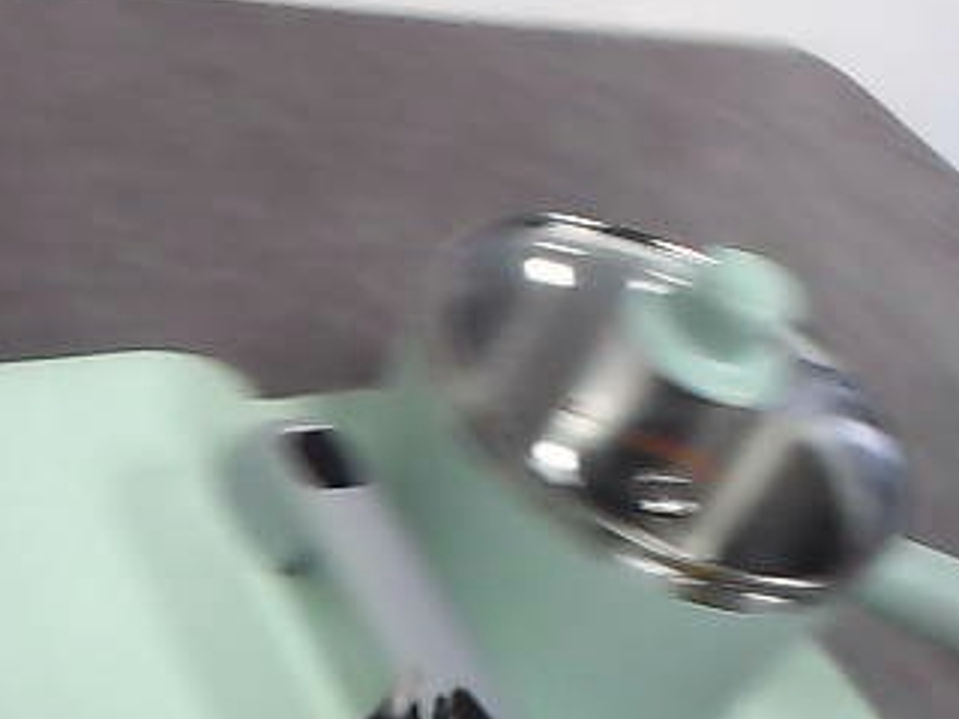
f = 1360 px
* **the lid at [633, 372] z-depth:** 381 millimeters
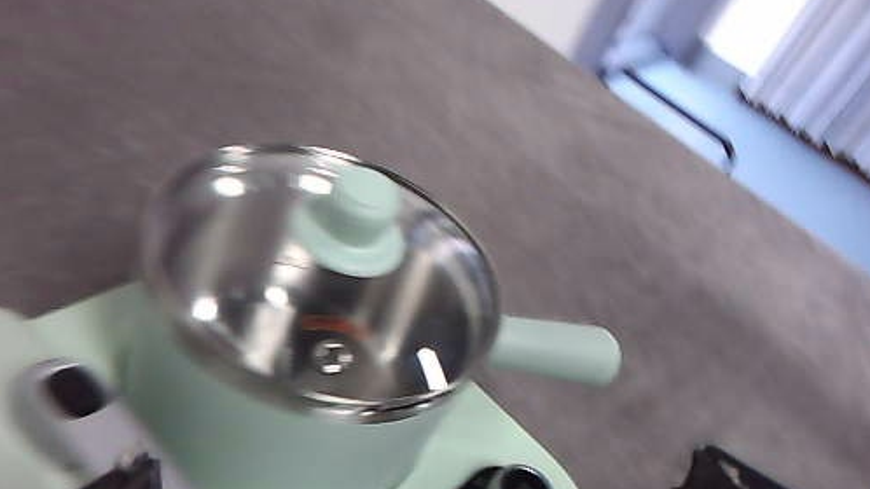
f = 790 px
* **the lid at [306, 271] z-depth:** 321 millimeters
